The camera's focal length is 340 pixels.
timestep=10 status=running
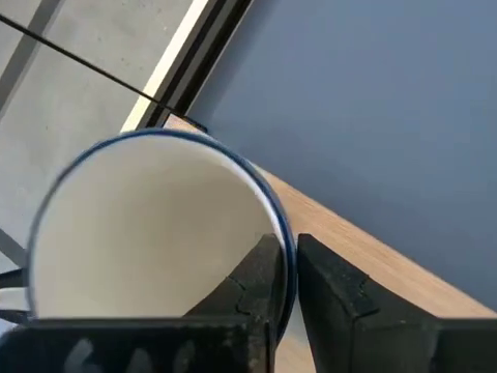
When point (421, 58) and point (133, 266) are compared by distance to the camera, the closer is point (133, 266).
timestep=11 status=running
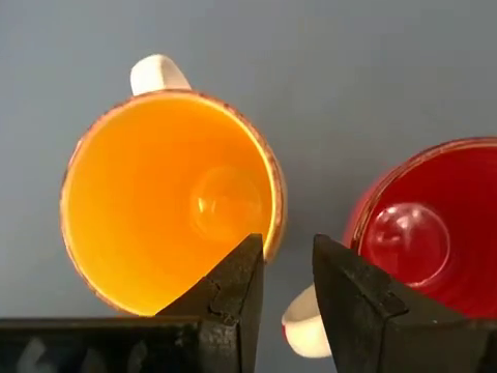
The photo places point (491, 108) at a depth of 20.0 centimetres.
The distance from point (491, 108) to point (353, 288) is 19.3 centimetres.
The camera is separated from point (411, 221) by 19.0 centimetres.
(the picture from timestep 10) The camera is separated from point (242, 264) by 8.0 centimetres.
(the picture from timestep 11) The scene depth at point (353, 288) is 7.1 centimetres.
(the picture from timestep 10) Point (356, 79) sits 23.5 centimetres from the camera.
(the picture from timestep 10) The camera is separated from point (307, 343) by 20.0 centimetres.
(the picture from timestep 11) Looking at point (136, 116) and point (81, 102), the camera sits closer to point (136, 116).
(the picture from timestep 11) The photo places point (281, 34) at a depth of 22.5 centimetres.
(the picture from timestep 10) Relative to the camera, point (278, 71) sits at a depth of 24.8 centimetres.
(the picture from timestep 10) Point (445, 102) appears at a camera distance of 22.1 centimetres.
